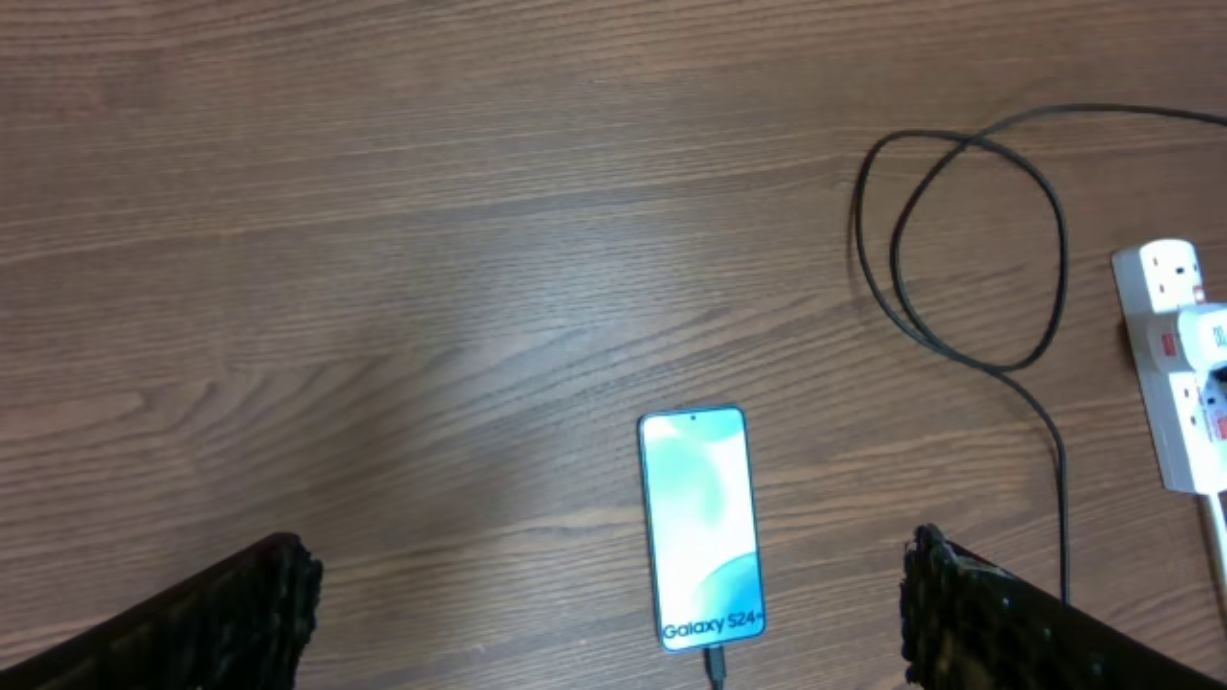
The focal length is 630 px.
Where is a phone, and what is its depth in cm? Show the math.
Position in the image: (693, 439)
Endpoints: (691, 410), (714, 645)
Size in pixels = √((714 - 691)² + (645 - 410)²) = 236 px
Real size ≈ 15.7 cm
Depth = focal length · real size / size in pixels = 630 · 15.7 / 236 = 41.9 cm
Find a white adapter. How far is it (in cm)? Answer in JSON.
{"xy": [1178, 324], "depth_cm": 46.9}
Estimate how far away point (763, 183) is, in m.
0.461
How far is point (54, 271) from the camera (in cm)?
36.2
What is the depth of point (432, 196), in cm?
41.1
